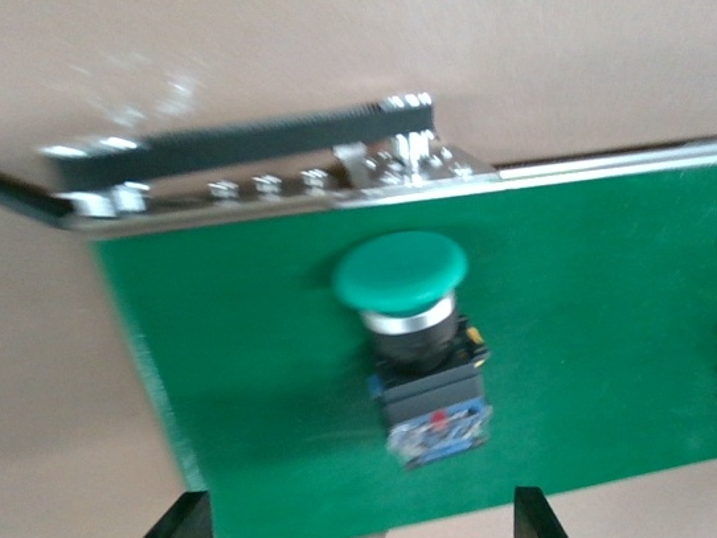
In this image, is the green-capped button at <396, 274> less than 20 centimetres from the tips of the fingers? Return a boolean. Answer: true
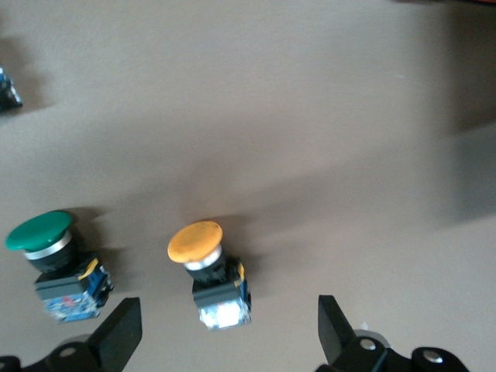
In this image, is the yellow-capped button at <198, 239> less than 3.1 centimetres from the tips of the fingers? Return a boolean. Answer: false
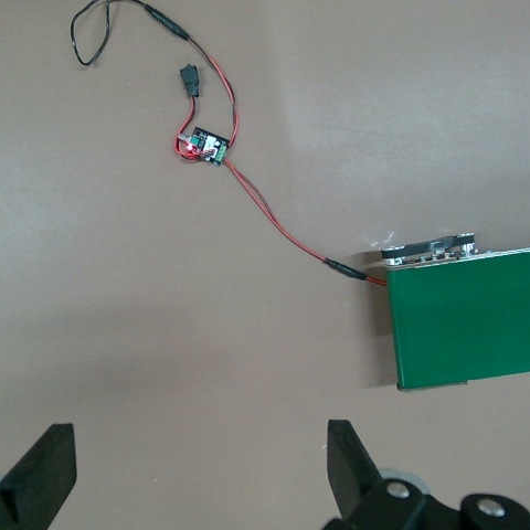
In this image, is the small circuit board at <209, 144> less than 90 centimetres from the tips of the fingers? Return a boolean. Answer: true
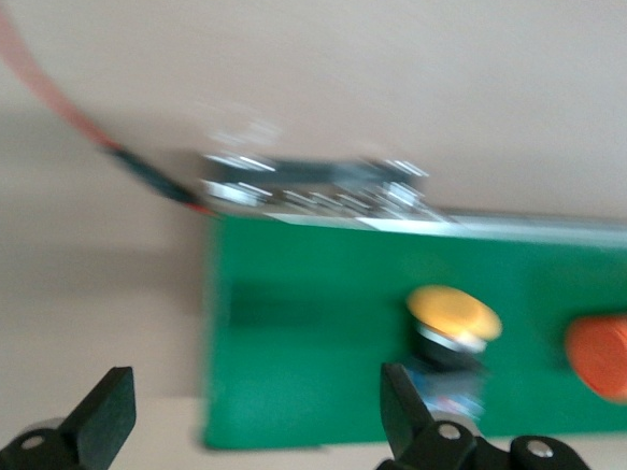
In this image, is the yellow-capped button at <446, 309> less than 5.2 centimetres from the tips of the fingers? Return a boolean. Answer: false
